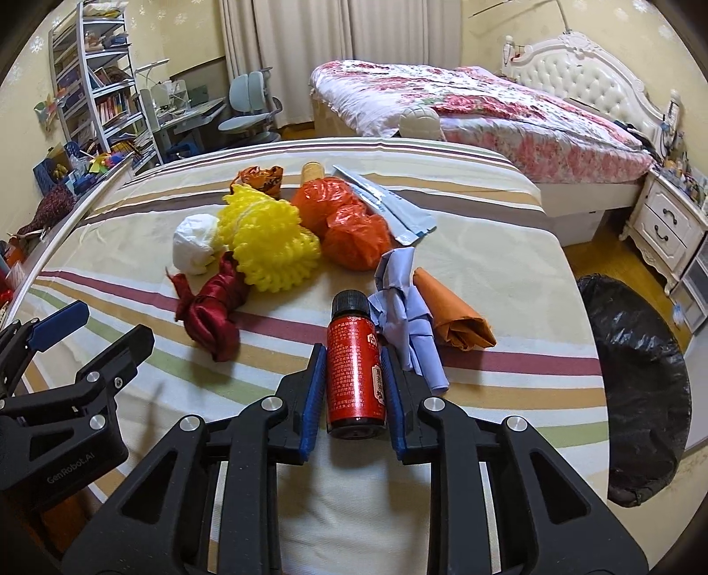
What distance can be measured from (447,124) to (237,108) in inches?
89.54

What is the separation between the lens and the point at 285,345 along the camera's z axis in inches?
5.49

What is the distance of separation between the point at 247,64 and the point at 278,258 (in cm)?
284.9

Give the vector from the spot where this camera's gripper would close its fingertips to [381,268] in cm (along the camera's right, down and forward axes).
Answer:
(1.2, -4.5, 0.9)

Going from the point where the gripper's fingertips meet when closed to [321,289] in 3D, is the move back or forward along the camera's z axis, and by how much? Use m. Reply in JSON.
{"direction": "forward", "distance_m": 0.036}

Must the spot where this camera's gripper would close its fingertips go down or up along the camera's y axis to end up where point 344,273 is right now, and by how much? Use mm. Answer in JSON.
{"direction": "up", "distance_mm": 44}

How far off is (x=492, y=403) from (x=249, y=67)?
116.44 inches

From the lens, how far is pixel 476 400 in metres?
0.113

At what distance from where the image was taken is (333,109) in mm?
914

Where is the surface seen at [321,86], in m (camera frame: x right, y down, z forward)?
(-0.184, -1.078, 1.183)

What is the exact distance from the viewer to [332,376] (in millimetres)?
105

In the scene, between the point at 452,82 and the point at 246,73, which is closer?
the point at 452,82

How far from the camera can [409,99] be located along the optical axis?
57.7 cm

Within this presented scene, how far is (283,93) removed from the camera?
2162 millimetres

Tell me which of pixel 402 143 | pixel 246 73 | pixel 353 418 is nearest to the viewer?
pixel 353 418

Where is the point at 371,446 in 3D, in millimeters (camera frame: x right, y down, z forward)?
(7, 69, 102)

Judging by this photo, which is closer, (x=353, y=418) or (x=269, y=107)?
(x=353, y=418)

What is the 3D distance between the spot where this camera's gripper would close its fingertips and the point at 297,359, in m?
0.031

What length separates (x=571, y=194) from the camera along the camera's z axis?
79.1cm

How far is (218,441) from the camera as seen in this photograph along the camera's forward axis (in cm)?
6.2

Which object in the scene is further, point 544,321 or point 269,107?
point 269,107

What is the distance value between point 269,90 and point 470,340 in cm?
271.5

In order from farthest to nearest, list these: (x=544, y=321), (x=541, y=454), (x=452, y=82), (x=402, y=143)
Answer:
(x=452, y=82) > (x=402, y=143) > (x=544, y=321) > (x=541, y=454)

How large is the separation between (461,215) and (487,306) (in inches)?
3.72

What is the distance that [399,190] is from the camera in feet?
0.783

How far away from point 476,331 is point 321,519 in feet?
0.355

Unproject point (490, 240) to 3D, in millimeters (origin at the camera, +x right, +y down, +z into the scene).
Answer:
(103, -34, 188)
